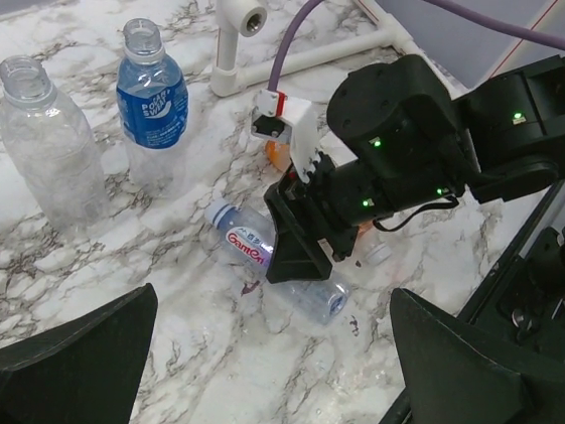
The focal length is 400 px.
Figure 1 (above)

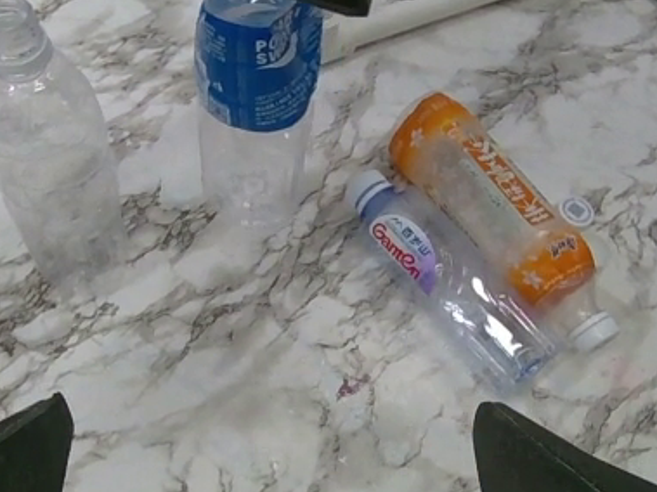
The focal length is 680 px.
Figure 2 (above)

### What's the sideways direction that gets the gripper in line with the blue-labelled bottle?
right

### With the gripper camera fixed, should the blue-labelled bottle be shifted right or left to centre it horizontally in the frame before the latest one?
right

